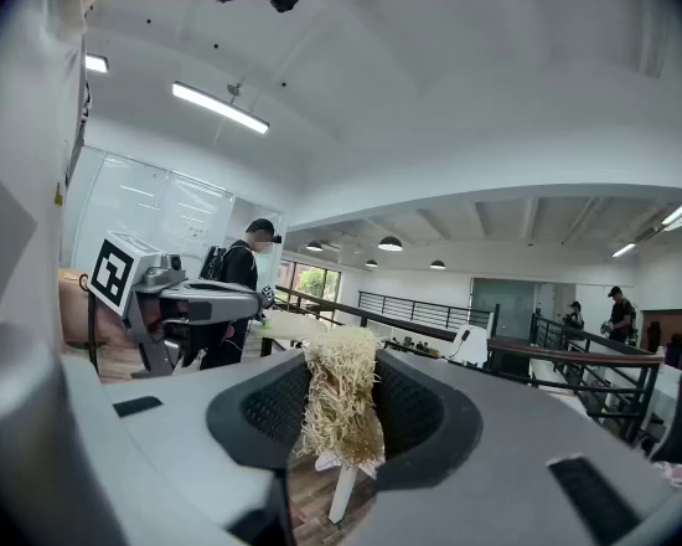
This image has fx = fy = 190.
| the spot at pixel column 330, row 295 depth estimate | 302.6 inches. |
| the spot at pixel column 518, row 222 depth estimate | 145.0 inches. |
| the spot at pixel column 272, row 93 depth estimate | 75.2 inches. |
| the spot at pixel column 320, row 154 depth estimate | 121.3 inches. |
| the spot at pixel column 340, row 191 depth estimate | 98.2 inches. |
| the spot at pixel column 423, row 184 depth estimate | 62.0 inches. |
